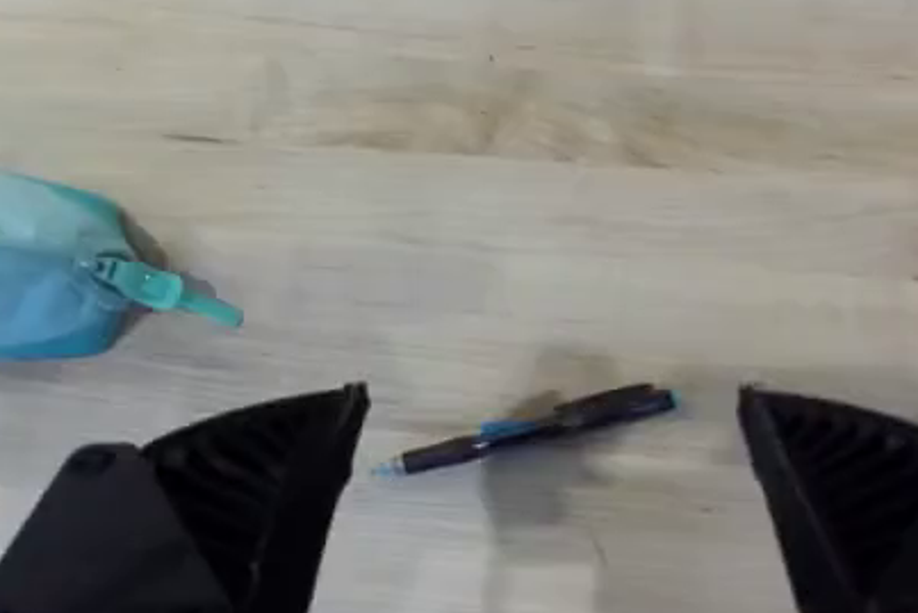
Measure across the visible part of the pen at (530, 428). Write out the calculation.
True size ≈ 14.5 cm
Edges: (375, 467), (674, 392)
Size in pixels = √((674 − 375)² + (467 − 392)²) = 308 px
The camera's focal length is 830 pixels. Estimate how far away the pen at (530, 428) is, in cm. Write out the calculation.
Distance from the camera = focal length × true size / size in pixels = 830 × 14.5 / 308 = 39.1 cm
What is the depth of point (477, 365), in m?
0.40
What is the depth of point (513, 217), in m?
0.40
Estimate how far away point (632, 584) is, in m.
0.38
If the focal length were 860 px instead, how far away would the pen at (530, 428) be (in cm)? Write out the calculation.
Distance from the camera = focal length × true size / size in pixels = 860 × 14.5 / 308 = 40.5 cm
